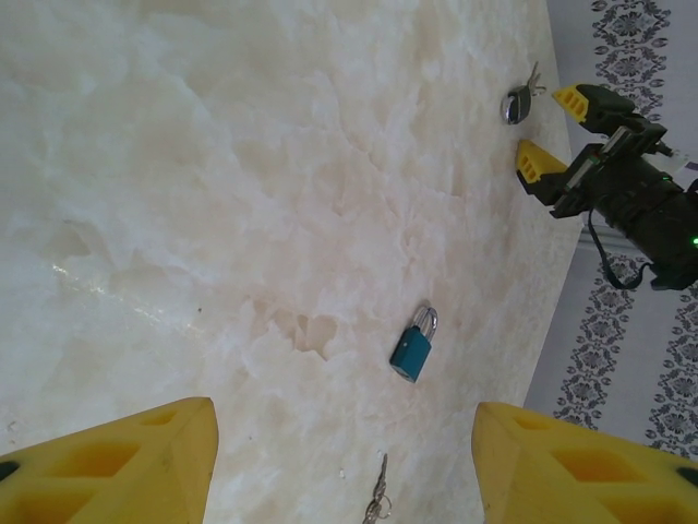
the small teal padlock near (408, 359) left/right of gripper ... Right
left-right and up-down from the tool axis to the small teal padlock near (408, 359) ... Right 0.051m and down 0.147m
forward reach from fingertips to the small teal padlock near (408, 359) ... 0.208m
